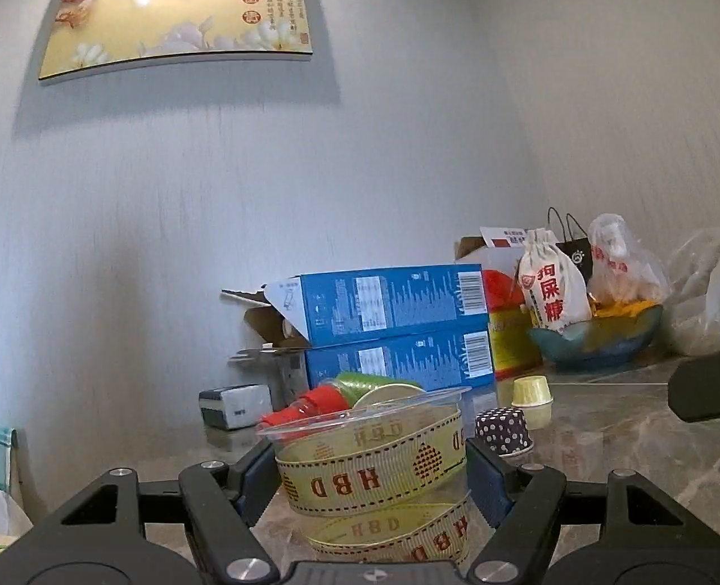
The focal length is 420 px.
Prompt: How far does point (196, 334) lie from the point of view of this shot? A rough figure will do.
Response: 77 cm

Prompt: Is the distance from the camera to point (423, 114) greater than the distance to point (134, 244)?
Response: yes

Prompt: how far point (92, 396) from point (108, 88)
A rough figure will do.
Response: 69 cm

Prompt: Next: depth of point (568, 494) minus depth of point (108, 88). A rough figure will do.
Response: -69 cm

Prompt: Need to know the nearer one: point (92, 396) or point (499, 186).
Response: point (92, 396)

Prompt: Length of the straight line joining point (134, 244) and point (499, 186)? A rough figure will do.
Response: 95 cm

